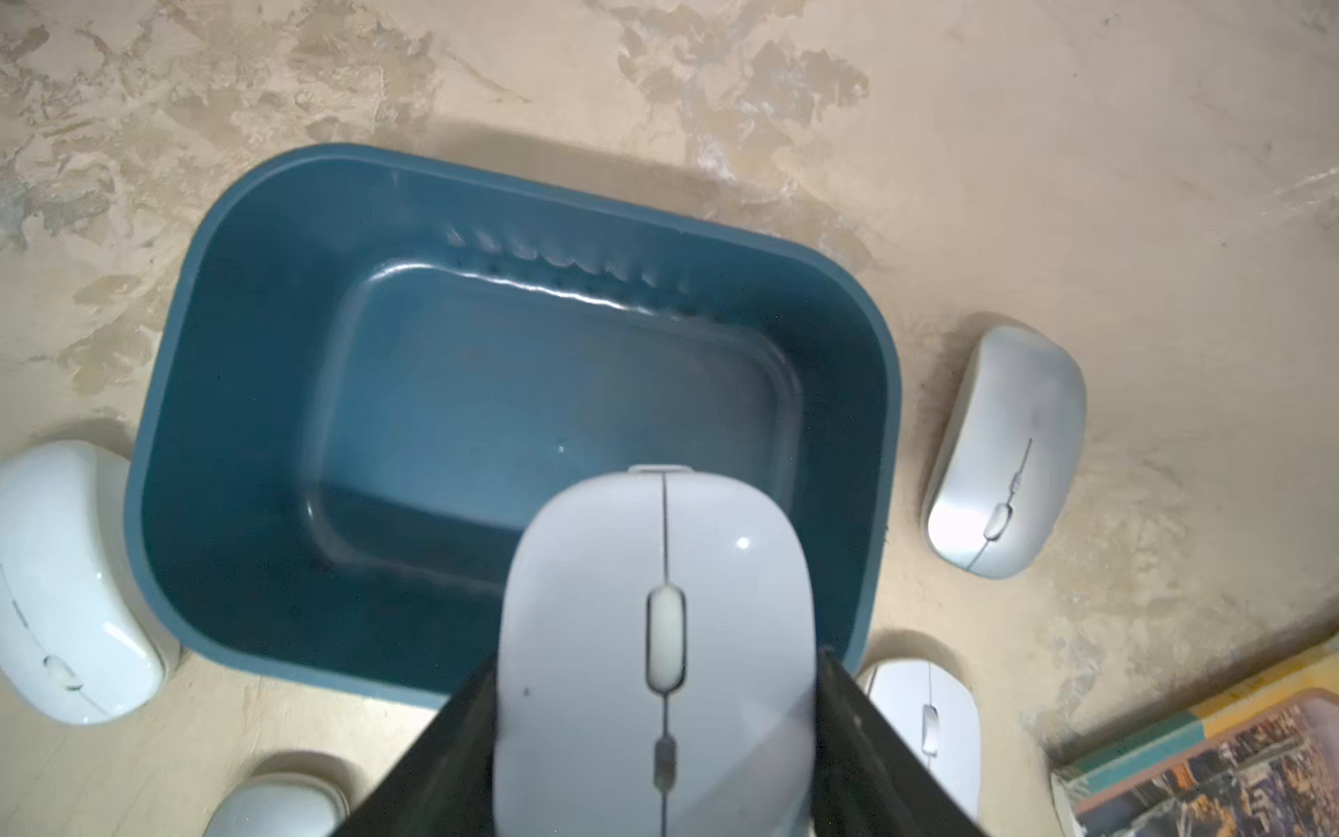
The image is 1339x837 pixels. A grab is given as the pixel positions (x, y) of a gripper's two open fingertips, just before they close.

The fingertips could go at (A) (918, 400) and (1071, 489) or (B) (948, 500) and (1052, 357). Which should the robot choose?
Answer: A

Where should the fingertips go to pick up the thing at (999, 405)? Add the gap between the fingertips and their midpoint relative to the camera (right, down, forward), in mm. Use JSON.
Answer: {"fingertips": [[920, 393], [1082, 461]], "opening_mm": 86, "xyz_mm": [165, 6, 229]}

